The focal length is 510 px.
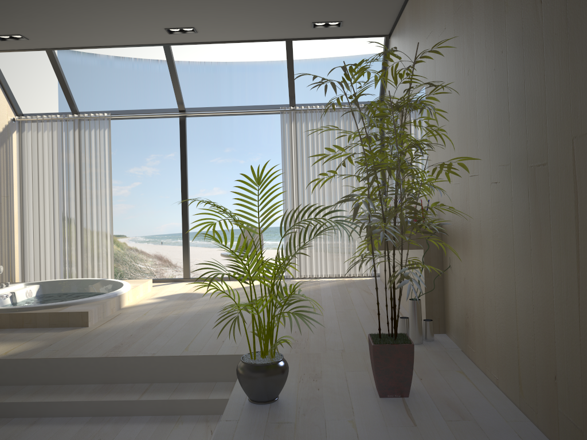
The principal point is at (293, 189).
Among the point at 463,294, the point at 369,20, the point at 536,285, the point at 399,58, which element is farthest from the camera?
the point at 369,20

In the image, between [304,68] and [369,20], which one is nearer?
[369,20]

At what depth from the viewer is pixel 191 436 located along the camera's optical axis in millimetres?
2697

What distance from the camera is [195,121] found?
16380 mm

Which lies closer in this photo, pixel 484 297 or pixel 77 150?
pixel 484 297

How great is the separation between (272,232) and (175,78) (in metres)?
10.9

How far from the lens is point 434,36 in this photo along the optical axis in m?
3.63

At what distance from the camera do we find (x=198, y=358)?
3.24 m

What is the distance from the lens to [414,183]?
253cm

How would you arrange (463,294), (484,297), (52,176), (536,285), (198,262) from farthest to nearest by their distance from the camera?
(198,262)
(52,176)
(463,294)
(484,297)
(536,285)

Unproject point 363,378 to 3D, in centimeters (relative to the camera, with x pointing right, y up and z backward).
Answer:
(38, -102, -275)

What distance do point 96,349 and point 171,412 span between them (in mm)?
812

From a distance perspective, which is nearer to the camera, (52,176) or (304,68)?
(52,176)

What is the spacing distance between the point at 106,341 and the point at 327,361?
165cm

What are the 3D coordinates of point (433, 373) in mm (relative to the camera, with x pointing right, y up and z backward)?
(767, -1013, -2788)

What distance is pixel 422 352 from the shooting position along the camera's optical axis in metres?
3.18

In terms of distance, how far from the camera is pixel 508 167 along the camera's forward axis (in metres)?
2.35

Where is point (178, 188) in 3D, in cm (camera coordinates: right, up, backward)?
(-367, 3, -1620)

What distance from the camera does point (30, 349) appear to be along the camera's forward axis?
3.50 m

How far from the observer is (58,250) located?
20.5 ft

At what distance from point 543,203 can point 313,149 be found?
13.8ft

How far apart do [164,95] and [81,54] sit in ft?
8.73

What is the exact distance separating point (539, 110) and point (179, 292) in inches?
173
